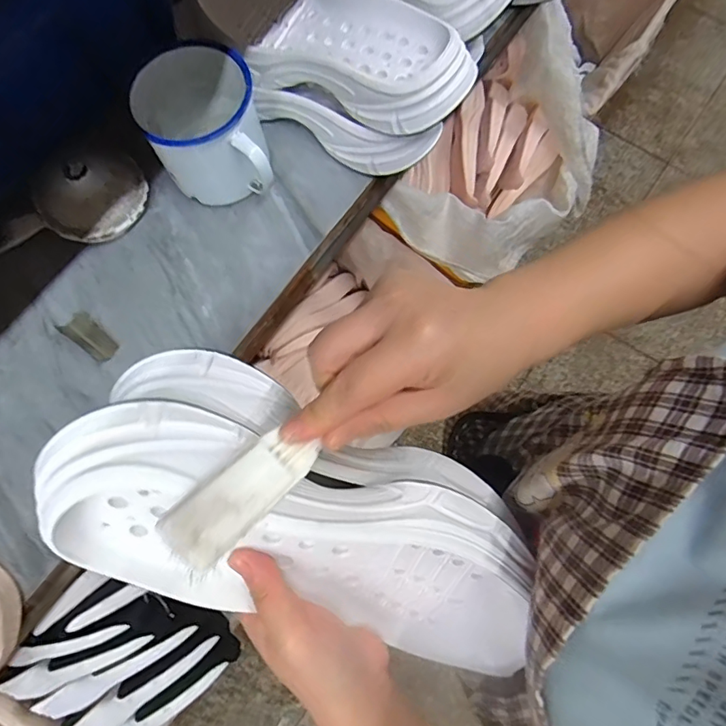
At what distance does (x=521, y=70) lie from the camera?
3.140 ft

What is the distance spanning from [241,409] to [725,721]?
9.41 inches

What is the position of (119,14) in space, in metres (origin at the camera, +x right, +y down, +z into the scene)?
(-0.225, -0.322, 0.455)

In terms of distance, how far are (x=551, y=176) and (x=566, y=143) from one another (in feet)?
0.251

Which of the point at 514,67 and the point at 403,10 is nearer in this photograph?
the point at 403,10

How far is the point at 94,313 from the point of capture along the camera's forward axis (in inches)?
18.12

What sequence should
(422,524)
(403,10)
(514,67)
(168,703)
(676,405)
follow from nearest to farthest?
(676,405) < (422,524) < (403,10) < (168,703) < (514,67)

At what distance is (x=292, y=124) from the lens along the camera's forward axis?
1.640 feet

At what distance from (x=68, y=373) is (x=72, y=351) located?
21 mm

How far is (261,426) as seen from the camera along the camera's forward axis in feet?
0.911

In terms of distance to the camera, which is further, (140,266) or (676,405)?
(140,266)

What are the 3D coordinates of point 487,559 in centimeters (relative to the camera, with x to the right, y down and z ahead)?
(6.9, 10.9, 27.3)

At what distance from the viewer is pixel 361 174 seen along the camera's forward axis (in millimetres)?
487

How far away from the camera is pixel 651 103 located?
1641 mm

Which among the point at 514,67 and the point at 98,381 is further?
the point at 514,67

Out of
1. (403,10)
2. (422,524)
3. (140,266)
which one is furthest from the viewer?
(140,266)

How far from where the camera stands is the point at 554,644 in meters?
0.203

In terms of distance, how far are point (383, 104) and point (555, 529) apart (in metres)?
0.355

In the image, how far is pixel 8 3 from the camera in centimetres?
42.8

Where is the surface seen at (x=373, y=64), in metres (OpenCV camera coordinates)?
(0.009, -0.260, 0.429)

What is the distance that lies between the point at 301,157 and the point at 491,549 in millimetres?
410

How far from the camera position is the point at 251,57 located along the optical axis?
454mm

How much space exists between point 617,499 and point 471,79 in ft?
1.183
